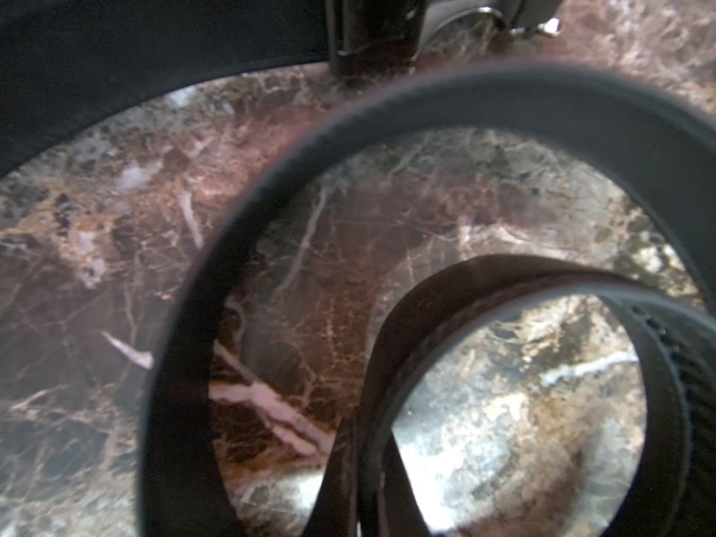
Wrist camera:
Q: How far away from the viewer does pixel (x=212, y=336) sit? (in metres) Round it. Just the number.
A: 0.10
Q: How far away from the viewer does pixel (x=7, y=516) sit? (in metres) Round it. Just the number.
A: 0.09
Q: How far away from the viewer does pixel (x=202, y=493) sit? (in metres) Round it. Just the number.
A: 0.10
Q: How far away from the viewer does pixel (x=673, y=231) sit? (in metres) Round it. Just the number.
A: 0.10
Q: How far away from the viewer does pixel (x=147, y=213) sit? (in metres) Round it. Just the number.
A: 0.09
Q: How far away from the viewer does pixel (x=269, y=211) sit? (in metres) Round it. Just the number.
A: 0.09
